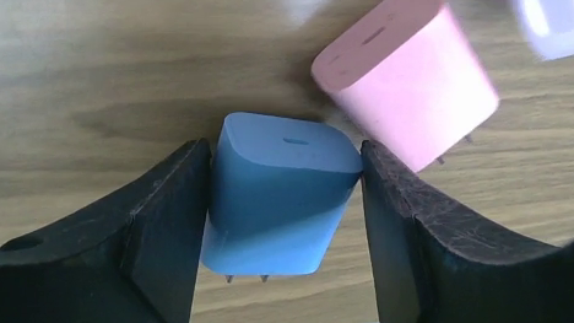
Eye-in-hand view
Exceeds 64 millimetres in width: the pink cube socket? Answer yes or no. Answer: no
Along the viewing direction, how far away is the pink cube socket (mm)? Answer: 136 millimetres
